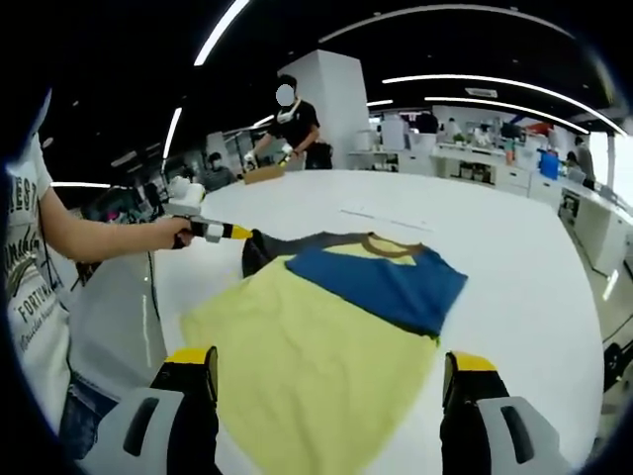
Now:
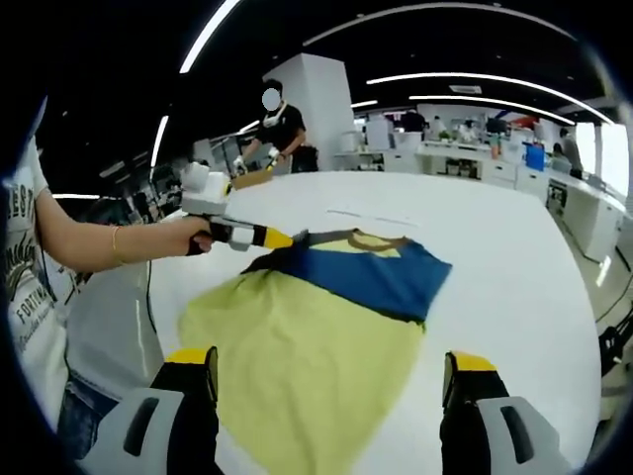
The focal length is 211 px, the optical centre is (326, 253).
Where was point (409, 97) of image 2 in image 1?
[425, 98]
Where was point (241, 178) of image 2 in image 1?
[252, 173]
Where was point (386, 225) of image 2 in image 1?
[401, 229]
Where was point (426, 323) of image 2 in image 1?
[441, 337]
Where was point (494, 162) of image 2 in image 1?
[508, 168]
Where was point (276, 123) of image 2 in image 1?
[290, 119]
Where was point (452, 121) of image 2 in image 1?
[467, 124]
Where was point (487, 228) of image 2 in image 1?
[502, 237]
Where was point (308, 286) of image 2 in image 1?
[319, 291]
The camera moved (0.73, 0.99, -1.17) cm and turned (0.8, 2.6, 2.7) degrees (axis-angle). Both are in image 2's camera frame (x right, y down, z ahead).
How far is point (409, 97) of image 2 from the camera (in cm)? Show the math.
Same point in image 1: (425, 98)
Lens distortion: too large to triangulate
Depth by eye ≈ 427.1 cm
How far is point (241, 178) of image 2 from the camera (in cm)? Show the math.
Same point in image 1: (252, 173)
Lens distortion: too large to triangulate
Depth by eye ≈ 140.0 cm
